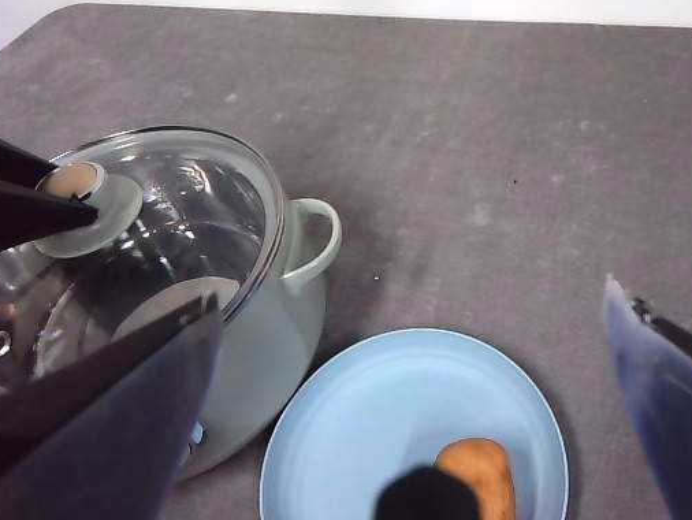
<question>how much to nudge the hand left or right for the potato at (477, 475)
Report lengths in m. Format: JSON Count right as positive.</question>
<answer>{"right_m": 0.036}</answer>
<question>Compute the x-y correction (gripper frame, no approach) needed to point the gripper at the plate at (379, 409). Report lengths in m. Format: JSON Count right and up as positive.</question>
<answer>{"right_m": -0.027, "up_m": -0.241}</answer>
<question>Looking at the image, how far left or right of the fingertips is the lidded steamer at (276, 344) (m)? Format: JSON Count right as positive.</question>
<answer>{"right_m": -0.093}</answer>
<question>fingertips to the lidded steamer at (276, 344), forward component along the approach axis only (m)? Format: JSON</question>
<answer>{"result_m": 0.234}</answer>
